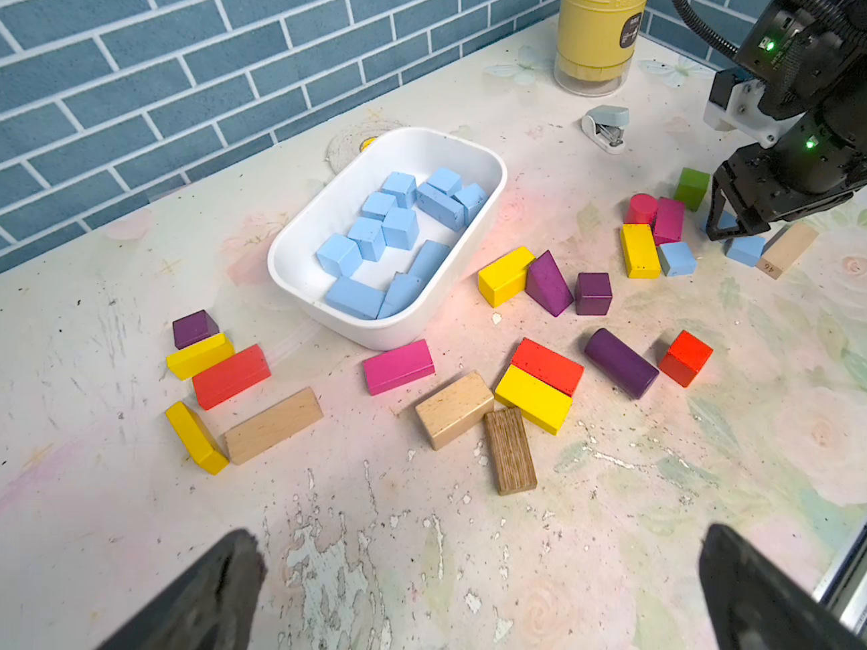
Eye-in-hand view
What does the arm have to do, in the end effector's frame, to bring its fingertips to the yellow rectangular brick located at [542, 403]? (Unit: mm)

In the end effector's own frame, reaching the yellow rectangular brick located at [542, 403] takes a move of 54mm to the right, 167mm down and 225mm forward.

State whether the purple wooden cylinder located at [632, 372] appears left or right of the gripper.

It's right for the purple wooden cylinder located at [632, 372].

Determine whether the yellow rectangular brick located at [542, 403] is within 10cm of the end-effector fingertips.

No.

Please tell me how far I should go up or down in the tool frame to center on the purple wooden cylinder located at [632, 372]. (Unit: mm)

The up/down move of the end effector in its own frame that lines it up with the purple wooden cylinder located at [632, 372] is 147mm down.

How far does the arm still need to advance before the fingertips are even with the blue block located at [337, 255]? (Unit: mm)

Estimated 346mm.

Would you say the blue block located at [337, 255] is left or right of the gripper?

My answer: left.

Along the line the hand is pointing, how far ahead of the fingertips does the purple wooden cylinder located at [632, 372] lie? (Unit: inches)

Looks like 9.3in.

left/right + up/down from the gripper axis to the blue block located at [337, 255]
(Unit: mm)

Aligning the claw with the blue block located at [337, 255] in the gripper frame takes 138mm to the left and 96mm down.

